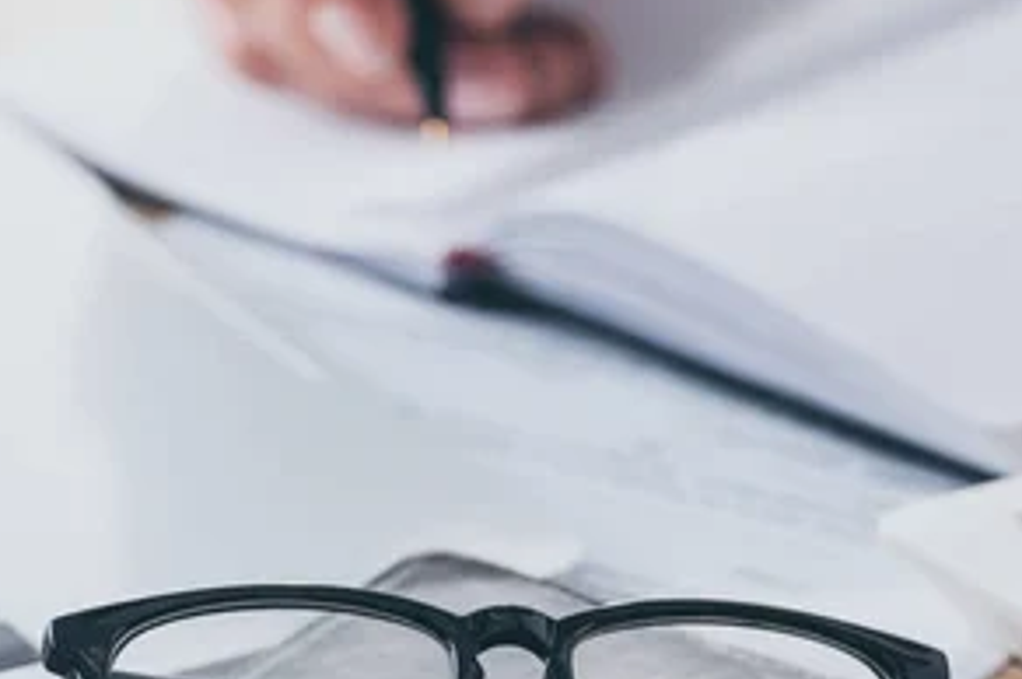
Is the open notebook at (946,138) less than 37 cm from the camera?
No
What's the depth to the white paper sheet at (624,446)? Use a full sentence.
The depth of the white paper sheet at (624,446) is 79.3 cm.
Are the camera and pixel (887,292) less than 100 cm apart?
Yes
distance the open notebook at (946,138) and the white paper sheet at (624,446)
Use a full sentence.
Going straight from the open notebook at (946,138) to the white paper sheet at (624,446) covers 10.5 cm.
